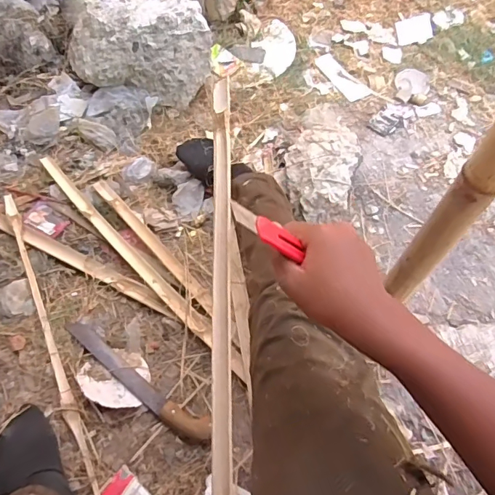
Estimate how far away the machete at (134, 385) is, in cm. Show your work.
Opposite edges: (67, 329), (210, 440)
Actual span ≈ 30.6 cm
Span in pixels = √((210 - 67)² + (440 - 329)²) = 181 px
Focal length ≈ 450 px
Distance from the camera = focal length · actual span / span in pixels = 450 · 30.6 / 181 = 76.1 cm
